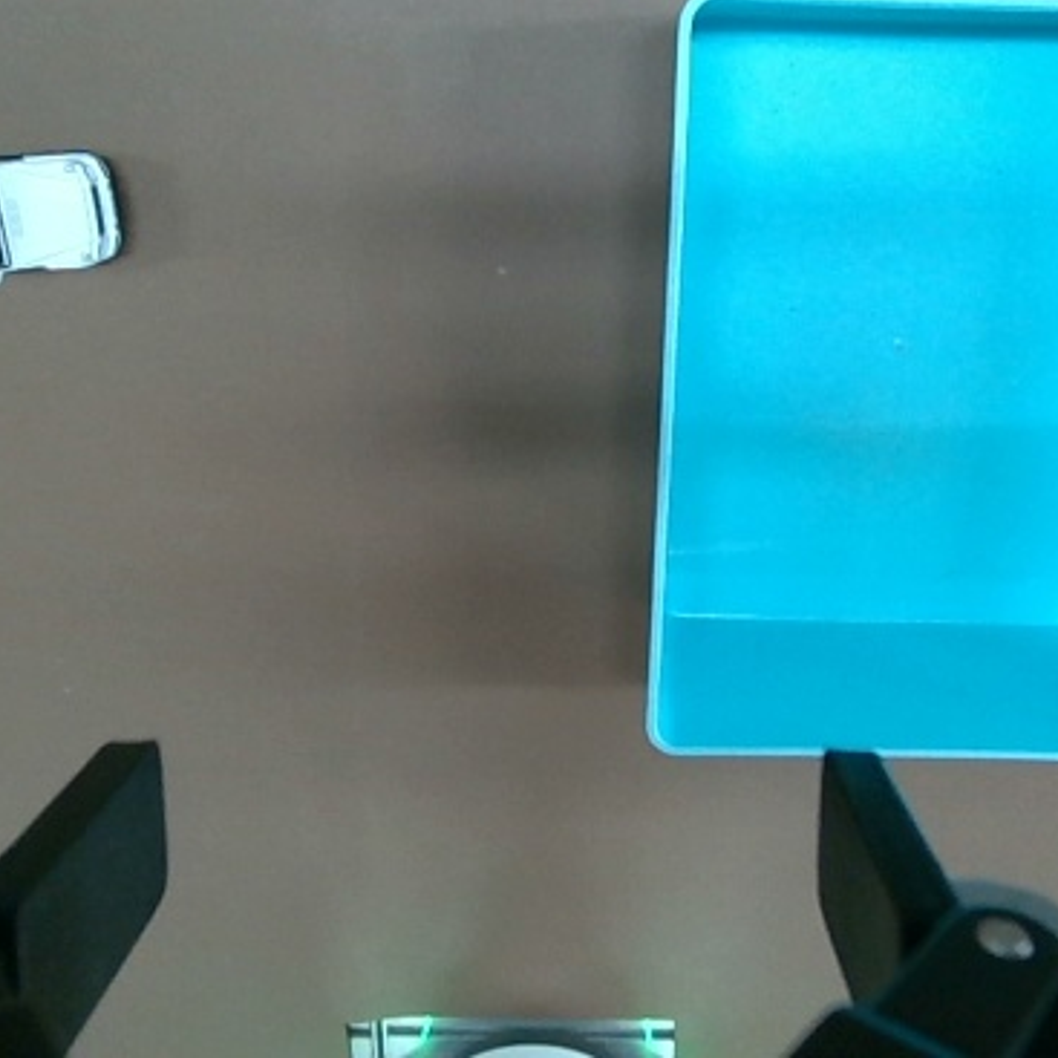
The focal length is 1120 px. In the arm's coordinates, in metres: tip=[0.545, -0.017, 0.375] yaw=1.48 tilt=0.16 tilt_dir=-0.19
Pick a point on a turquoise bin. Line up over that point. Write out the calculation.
Turquoise bin: pixel (990, 234)
Spot straight below the gripper: (559, 277)
Offset right in the picture ≈ 0.201 m
Offset up in the picture ≈ 0.018 m
Picture right, in the arm's axes = (cos(yaw), sin(yaw)) = (cos(1.48), sin(1.48)) = (0.091, 0.996)
Picture up, in the arm's axes = (-sin(yaw), cos(yaw)) = (-0.996, 0.091)
Move = offset right · picture right + offset up · picture up = 0.201 · (0.091, 0.996) + 0.018 · (-0.996, 0.091) = (0.000, 0.202) m
New position = tip + move = (0.545, -0.017) + (0.000, 0.202) = (0.545, 0.185) m
Distance to move = √(0.000² + 0.202²) = 0.202 m
Lined up already (within 0.02 m)? 0.202 ≥ 0.02, so no
